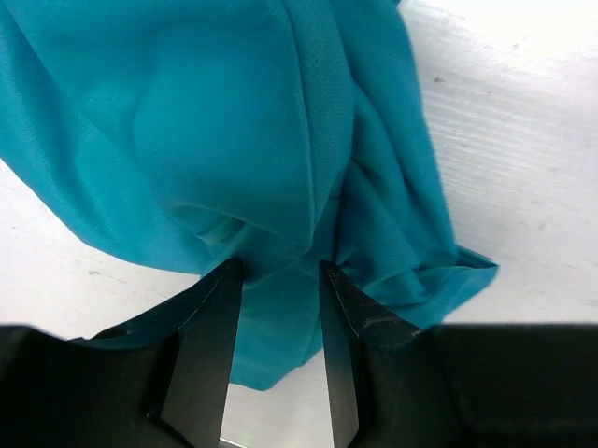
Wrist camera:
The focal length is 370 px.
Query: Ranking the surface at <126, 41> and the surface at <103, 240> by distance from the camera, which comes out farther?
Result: The surface at <103, 240>
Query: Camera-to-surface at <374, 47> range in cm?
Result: Roughly 10.9 centimetres
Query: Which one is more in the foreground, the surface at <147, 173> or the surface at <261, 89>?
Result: The surface at <261, 89>
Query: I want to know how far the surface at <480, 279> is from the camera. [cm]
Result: Roughly 15.1 centimetres
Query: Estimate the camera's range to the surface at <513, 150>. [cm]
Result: Roughly 13.9 centimetres
